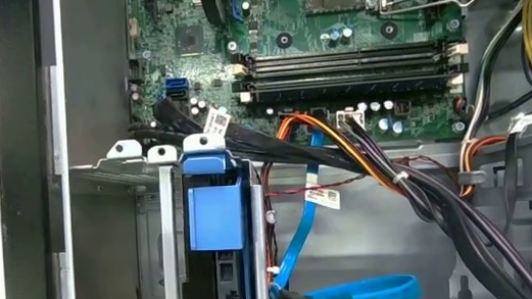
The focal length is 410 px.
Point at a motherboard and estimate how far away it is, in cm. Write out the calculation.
Location: (259, 39)
Edges: (129, 49), (466, 49)
Apparent size = 466 - 129 = 337 px
Physical size ≈ 23.9 cm
Depth = focal length × physical size / apparent size = 410 × 23.9 / 337 = 29.1 cm
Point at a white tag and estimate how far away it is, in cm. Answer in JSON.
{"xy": [328, 197], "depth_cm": 25.5}
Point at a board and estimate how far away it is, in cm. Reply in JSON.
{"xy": [178, 44], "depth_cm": 31.0}
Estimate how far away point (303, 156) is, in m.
0.244
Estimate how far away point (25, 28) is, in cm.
15.9
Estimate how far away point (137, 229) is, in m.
0.329
